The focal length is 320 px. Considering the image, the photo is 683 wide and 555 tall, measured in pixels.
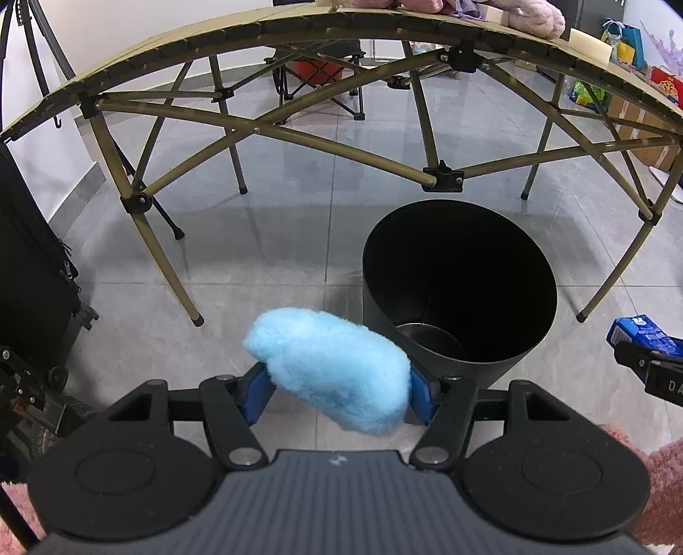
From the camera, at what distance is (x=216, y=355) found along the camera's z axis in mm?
556

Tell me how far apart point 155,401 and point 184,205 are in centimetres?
90.1

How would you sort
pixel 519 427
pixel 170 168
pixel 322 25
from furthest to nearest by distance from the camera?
pixel 170 168
pixel 322 25
pixel 519 427

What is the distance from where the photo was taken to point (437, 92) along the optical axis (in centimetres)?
137.1

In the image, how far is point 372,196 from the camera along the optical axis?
0.818m

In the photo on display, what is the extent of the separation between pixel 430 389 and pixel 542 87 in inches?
108.39

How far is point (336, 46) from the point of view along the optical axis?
1024mm

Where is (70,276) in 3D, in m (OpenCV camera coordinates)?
(-0.580, -0.020, 0.503)

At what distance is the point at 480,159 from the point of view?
946mm

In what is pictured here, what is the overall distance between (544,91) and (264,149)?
2.164 m

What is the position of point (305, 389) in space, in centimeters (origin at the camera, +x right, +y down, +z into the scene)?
(-1.3, 3.9, 11.7)

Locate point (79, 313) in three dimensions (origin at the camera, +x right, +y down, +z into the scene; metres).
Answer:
(-0.609, 0.063, 0.557)

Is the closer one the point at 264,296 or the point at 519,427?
the point at 519,427

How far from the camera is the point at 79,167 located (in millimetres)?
850

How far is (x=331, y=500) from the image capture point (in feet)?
0.156

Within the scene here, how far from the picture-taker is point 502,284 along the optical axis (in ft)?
1.275

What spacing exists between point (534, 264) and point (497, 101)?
5.058ft

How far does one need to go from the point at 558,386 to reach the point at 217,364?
651 millimetres

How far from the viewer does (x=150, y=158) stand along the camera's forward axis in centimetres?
105.7

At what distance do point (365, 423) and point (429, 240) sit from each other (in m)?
0.334

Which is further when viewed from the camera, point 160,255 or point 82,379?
point 82,379

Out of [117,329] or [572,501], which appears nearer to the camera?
[572,501]

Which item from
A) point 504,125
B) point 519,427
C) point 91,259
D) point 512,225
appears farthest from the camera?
point 504,125
